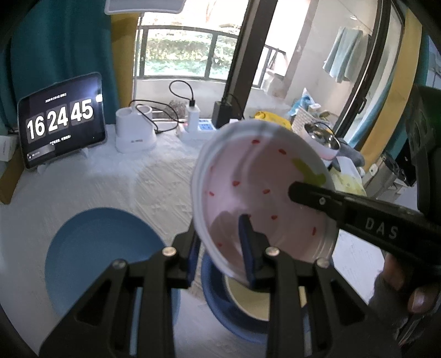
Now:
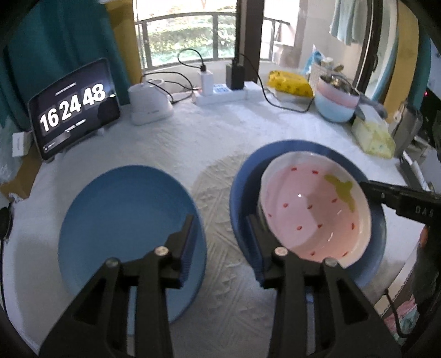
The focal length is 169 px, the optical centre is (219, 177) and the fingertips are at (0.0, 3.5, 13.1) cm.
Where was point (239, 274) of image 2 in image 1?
[208, 312]
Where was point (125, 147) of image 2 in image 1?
[107, 176]
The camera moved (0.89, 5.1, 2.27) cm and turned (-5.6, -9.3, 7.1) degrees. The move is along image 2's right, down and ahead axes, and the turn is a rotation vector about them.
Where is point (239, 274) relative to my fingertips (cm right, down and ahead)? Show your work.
In image 1: (208, 312)
Lens distortion: too large to triangulate
Estimated depth ≈ 16.0 cm
Right of the camera ≈ 2.2 cm
Down from the camera ≈ 10.5 cm
From the fingertips = (right, down, depth) − fingertips = (2.2, 10.5, 16.0) − (0.0, 3.5, 13.1) = (2.2, 7.0, 2.9) cm
Is that point where the fingertips would close? no
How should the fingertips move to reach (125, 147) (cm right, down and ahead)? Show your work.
In image 1: (107, 176)
Lens distortion: too large to triangulate
Estimated depth ≈ 28.8 cm
Right of the camera ≈ -18.1 cm
Down from the camera ≈ -5.8 cm
From the fingertips = (right, down, depth) − fingertips = (-18.1, -5.8, 28.8) − (0.0, 3.5, 13.1) = (-18.1, -9.3, 15.7) cm
Is that point where the fingertips would close? no
